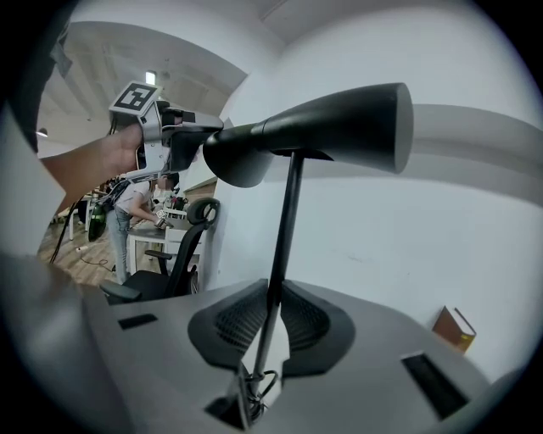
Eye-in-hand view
[request] From the camera, how far is the thin stem at (284, 229)? Use a full sentence.
[reply] The thin stem at (284, 229) appears at a camera distance of 0.107 meters.
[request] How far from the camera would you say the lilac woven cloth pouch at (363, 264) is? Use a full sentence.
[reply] I don't see the lilac woven cloth pouch anywhere in the frame.
[request] Is the spot at (255, 222) further away from the camera than the spot at (265, 260)? Write 1 for yes and 0 for no.
[reply] 1
